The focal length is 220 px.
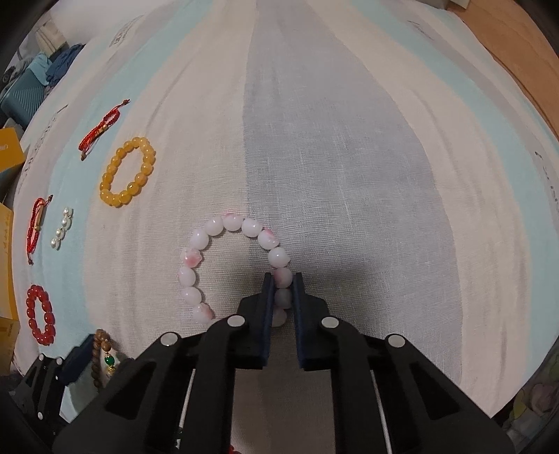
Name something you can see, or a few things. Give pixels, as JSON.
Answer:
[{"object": "pink bracelet", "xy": [231, 265]}]

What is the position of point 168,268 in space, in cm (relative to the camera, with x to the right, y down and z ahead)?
(-7.4, 2.6, 11.9)

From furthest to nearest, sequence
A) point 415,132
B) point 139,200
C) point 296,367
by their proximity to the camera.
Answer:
point 415,132
point 139,200
point 296,367

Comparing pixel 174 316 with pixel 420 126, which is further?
pixel 420 126

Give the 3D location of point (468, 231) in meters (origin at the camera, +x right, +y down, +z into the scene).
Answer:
(0.148, 0.003, 0.127)

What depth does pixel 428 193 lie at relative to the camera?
0.449 feet

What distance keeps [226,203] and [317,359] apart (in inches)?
4.09

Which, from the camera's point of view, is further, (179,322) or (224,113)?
(224,113)

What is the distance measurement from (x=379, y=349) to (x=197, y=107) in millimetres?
222

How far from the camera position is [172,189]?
136 mm

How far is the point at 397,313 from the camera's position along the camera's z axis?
11.2cm

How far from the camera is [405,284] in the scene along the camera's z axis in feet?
0.384

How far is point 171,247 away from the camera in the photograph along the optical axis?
12.4 cm

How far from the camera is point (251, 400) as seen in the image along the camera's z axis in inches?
3.78

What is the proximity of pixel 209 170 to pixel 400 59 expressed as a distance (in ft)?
1.064

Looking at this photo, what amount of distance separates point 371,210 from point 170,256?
0.133 meters

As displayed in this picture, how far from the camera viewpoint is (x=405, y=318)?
11.1cm

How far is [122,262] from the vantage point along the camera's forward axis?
11.9 cm
